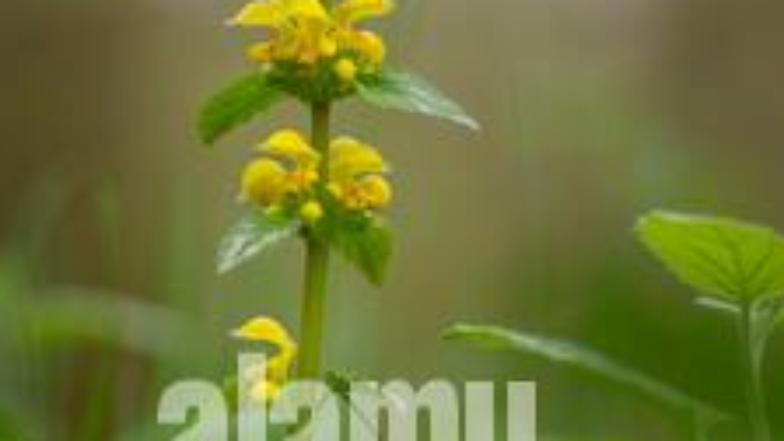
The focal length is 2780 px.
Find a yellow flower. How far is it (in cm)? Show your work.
Location: (316, 29)
Endpoints: (232, 26), (390, 12)
Size in pixels = √((390 − 232)² + (26 − 12)²) = 159 px
Real size ≈ 4.1 cm
Distance = focal length × real size ÷ size in pixels = 2780 × 4.1 ÷ 159 = 71.7 cm
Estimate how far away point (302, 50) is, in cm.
71.9
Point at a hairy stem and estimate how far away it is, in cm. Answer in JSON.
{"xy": [306, 376], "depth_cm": 71.1}
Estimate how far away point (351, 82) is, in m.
0.716
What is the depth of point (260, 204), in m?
0.721
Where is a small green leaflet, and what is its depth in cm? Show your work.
Location: (586, 365)
Endpoints: (449, 327), (722, 411)
Size in pixels = √((722 − 449)² + (411 − 327)²) = 286 px
Real size ≈ 7.0 cm
Distance = focal length × real size ÷ size in pixels = 2780 × 7.0 ÷ 286 = 68.0 cm
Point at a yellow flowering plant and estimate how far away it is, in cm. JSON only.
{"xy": [316, 159], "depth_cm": 71.8}
